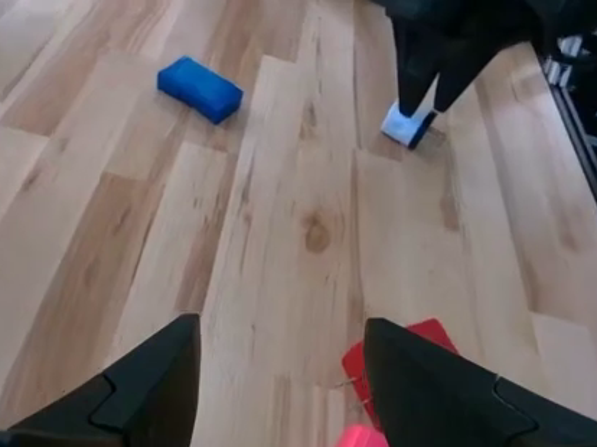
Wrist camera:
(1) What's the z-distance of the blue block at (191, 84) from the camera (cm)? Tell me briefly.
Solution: Maybe 36.3 centimeters.
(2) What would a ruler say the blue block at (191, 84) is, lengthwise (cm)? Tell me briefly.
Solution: close to 6.3 centimeters
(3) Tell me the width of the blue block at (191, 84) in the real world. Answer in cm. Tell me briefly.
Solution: That'd be about 3.3 centimeters.
